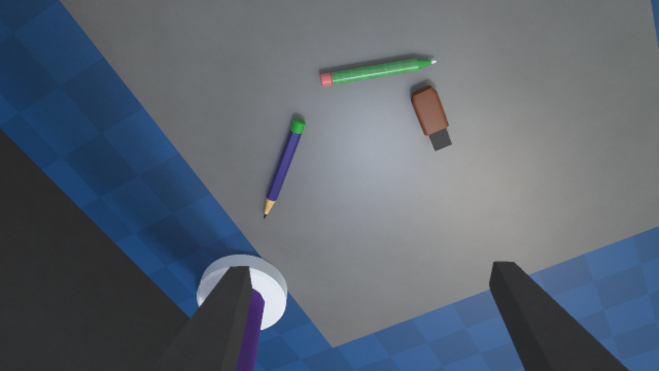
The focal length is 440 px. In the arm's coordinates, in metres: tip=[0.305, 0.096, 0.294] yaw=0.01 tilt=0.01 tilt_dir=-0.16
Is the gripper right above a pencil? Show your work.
Pencil: at (284, 163)
Where the gripper would land: (344, 67)
Error right in the picture ≈ -0.053 m
Error up in the picture ≈ -0.077 m
Picture right, in the arm's axes = (cos(yaw), sin(yaw)) = (cos(0.01), sin(0.01)) = (1.000, 0.010)
Picture up, in the arm's axes = (-sin(yaw), cos(yaw)) = (-0.010, 1.000)
Move = error right × picture right + error up × picture up = -0.053 × (1.000, 0.010) + (-0.077) × (-0.010, 1.000) = (-0.052, -0.078) m
Target = tip + move = (0.305, 0.096) + (-0.052, -0.078) = (0.253, 0.018) m
Distance to move = √((-0.052)² + (-0.078)²) = 0.094 m
Lined up (within 0.02 m)? 0.094 ≥ 0.02, so no
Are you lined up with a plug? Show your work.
Plug: at (431, 116)
Where the gripper would land: (344, 67)
Error right in the picture ≈ 0.070 m
Error up in the picture ≈ -0.039 m
Picture right, in the arm's axes = (cos(yaw), sin(yaw)) = (cos(0.01), sin(0.01)) = (1.000, 0.010)
Picture up, in the arm's axes = (-sin(yaw), cos(yaw)) = (-0.010, 1.000)
Move = error right × picture right + error up × picture up = 0.070 × (1.000, 0.010) + (-0.039) × (-0.010, 1.000) = (0.070, -0.038) m
Target = tip + move = (0.305, 0.096) + (0.070, -0.038) = (0.375, 0.058) m
Distance to move = √(0.070² + (-0.038)²) = 0.080 m
Lined up (within 0.02 m)? 0.080 ≥ 0.02, so no
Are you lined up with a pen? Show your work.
Pen: at (374, 71)
Where the gripper would land: (344, 67)
Error right in the picture ≈ 0.023 m
Error up in the picture ≈ -0.001 m
Picture right, in the arm's axes = (cos(yaw), sin(yaw)) = (cos(0.01), sin(0.01)) = (1.000, 0.010)
Picture up, in the arm's axes = (-sin(yaw), cos(yaw)) = (-0.010, 1.000)
Move = error right × picture right + error up × picture up = 0.023 × (1.000, 0.010) + (-0.001) × (-0.010, 1.000) = (0.023, -0.001) m
Target = tip + move = (0.305, 0.096) + (0.023, -0.001) = (0.328, 0.095) m
Distance to move = √(0.023² + (-0.001)²) = 0.023 m
Lined up (within 0.02 m)? 0.023 ≥ 0.02, so no
